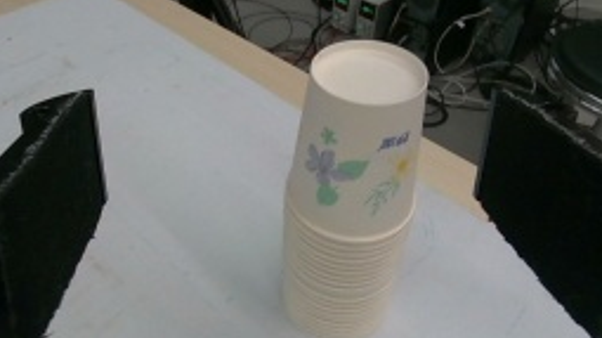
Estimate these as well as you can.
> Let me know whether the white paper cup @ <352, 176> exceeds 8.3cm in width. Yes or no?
No.
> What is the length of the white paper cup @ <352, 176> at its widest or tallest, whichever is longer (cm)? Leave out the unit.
9.6
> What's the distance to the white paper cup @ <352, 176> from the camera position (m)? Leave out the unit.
0.236
